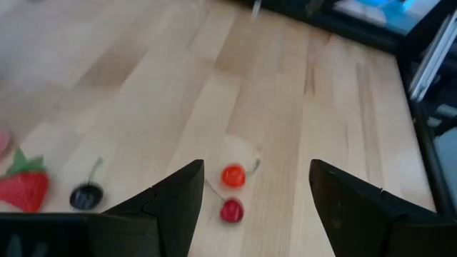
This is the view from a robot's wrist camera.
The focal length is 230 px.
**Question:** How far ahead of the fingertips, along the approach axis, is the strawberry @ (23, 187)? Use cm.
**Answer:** about 5.8cm

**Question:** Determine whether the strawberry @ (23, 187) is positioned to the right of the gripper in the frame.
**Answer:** nope

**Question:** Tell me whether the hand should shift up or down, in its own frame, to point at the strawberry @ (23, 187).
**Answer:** down

